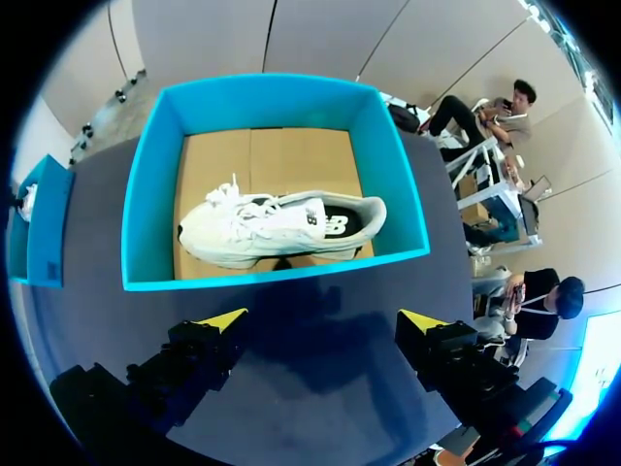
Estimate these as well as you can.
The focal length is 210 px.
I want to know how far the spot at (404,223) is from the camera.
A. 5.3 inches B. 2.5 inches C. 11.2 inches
C
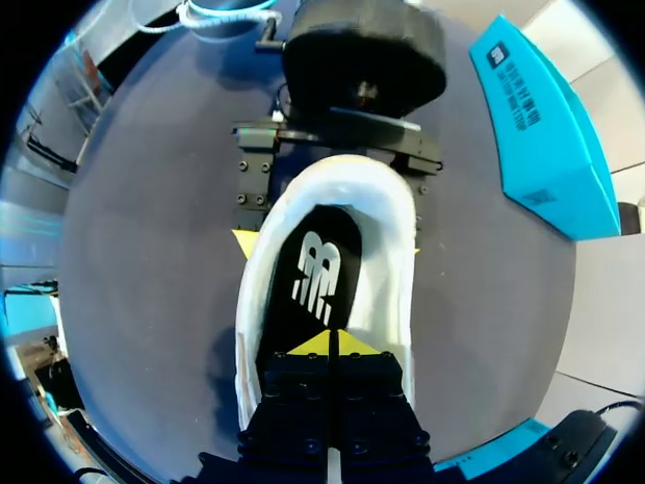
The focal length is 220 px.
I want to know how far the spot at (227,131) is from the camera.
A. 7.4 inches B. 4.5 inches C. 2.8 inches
A
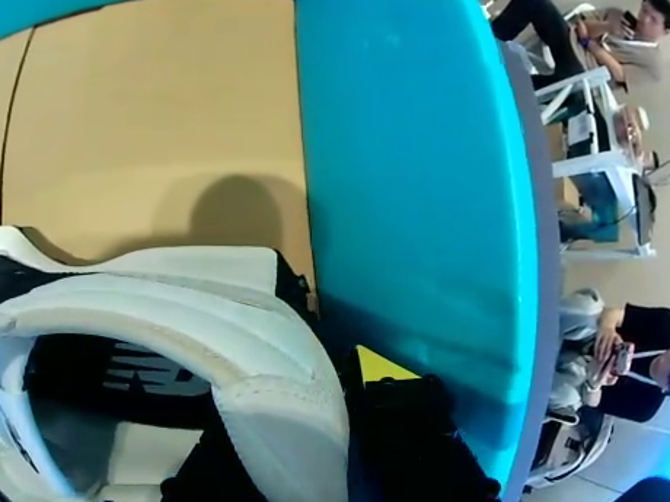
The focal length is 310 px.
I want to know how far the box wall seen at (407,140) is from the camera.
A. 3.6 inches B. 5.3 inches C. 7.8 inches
A
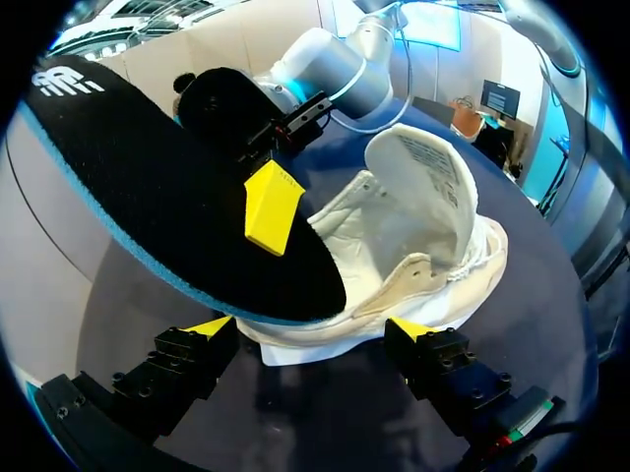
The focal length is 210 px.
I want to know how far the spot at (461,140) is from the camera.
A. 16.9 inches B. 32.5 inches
A
